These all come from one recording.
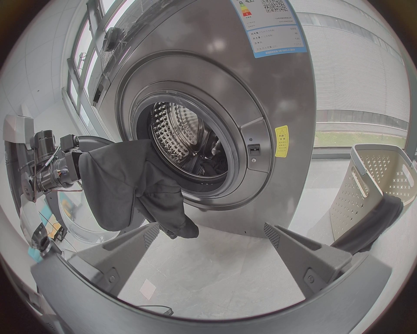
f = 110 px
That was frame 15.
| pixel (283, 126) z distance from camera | 0.138 m. |
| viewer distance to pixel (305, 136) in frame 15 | 0.131 m. |
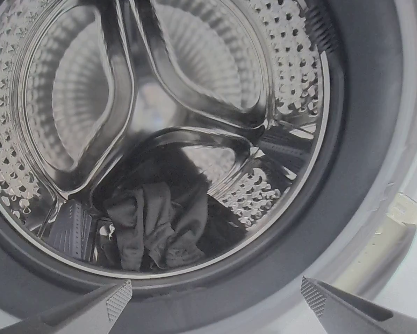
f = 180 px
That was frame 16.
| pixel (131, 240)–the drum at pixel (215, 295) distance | 0.121 m. |
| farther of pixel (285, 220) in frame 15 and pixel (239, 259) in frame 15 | Pixel (239, 259) in frame 15. |
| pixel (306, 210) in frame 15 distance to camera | 0.437 m. |
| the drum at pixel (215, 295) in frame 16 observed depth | 0.169 m. |
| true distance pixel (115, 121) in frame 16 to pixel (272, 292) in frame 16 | 0.331 m. |
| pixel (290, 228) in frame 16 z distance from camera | 0.189 m. |
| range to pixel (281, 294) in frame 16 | 0.150 m. |
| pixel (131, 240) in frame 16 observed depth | 0.201 m. |
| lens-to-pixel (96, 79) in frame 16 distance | 0.258 m. |
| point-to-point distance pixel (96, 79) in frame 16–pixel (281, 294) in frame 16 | 0.394 m. |
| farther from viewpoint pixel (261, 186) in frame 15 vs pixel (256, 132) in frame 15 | Pixel (261, 186) in frame 15. |
